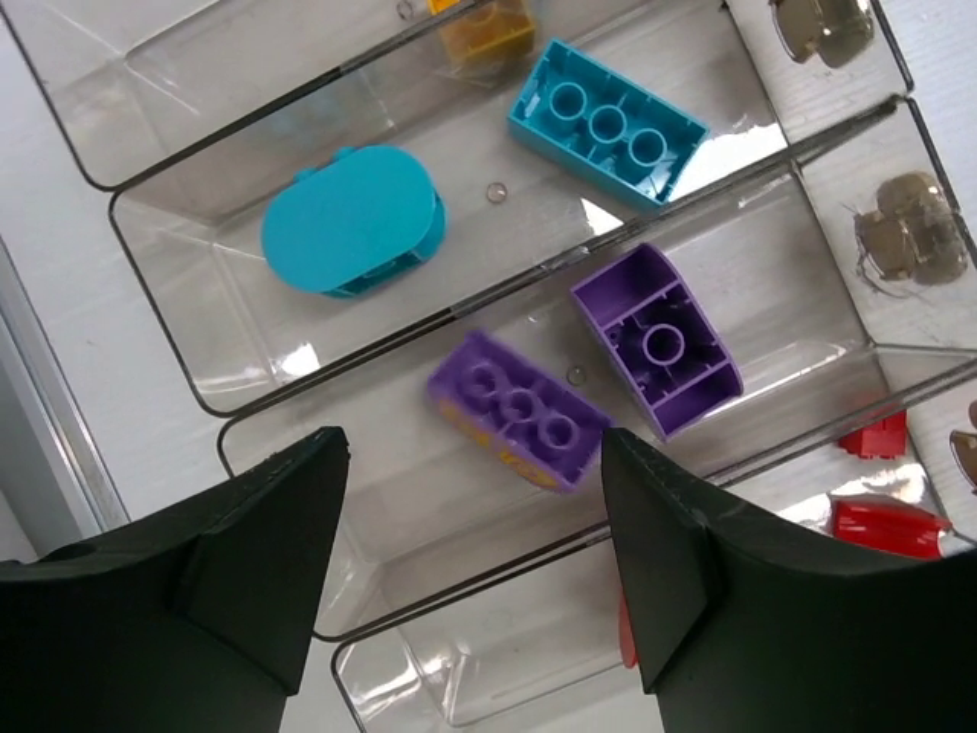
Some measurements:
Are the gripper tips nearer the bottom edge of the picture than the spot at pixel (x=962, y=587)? no
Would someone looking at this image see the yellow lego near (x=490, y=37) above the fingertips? yes
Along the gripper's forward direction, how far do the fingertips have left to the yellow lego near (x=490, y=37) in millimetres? 130 mm
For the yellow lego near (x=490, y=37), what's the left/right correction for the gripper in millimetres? right: 6 mm
